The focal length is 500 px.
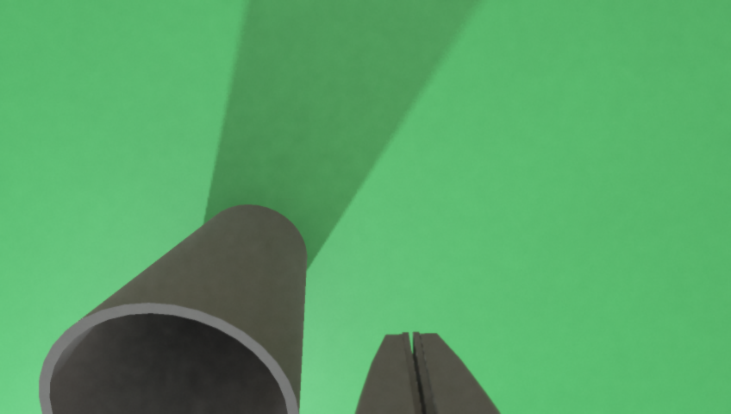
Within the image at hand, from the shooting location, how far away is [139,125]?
0.687 feet

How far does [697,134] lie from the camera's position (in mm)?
206

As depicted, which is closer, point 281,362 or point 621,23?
point 281,362

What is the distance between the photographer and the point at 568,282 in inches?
9.13

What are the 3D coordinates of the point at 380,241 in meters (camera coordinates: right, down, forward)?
(0.007, 0.016, 0.226)

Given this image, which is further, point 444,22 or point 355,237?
point 355,237

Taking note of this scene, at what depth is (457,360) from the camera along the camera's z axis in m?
0.109

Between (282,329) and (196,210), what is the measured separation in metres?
0.099

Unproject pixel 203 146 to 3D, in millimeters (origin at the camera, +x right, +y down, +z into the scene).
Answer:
(-69, -26, 212)

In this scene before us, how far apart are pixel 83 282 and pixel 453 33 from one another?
20.4cm

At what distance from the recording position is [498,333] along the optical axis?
243 millimetres

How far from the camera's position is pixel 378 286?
0.235 m

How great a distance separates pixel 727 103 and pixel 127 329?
0.246m

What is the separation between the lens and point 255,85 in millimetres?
203

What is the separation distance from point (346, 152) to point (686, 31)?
14.1 centimetres

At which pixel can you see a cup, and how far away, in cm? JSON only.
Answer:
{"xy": [186, 356], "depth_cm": 19.4}

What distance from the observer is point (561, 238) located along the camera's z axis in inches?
8.82
